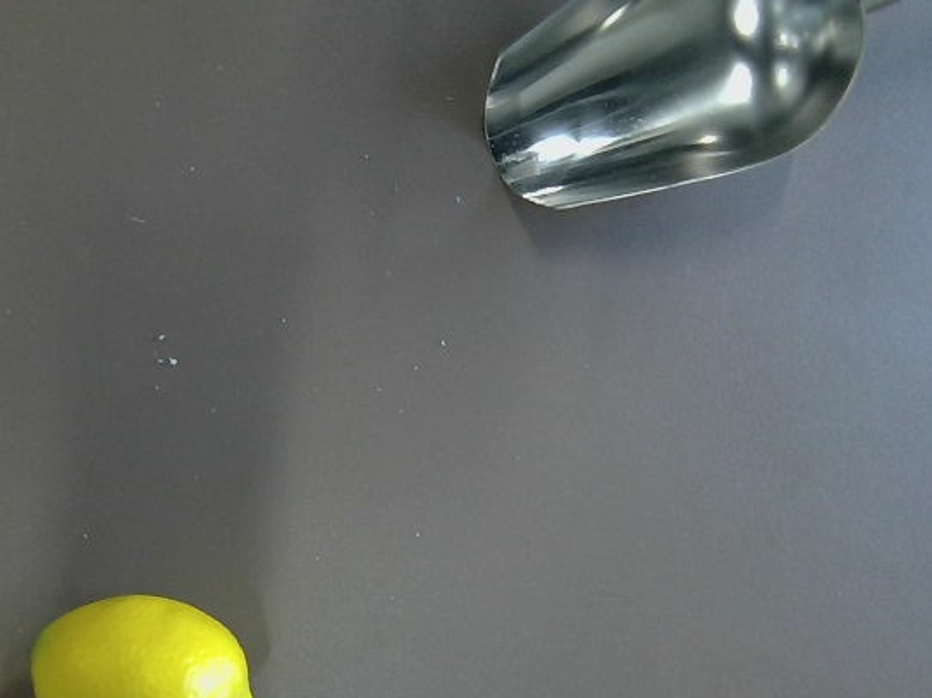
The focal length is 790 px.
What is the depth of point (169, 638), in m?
0.31
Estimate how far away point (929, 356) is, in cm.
36.6
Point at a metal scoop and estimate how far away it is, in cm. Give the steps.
Location: (626, 98)
Edge pixels: (487, 104), (838, 104)
Size in the image = 838 − 487 = 351 px
Physical size ≈ 14.0 cm
Depth = focal length × physical size ÷ size in the image = 790 × 14.0 ÷ 351 = 31.5 cm
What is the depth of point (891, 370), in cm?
36.6
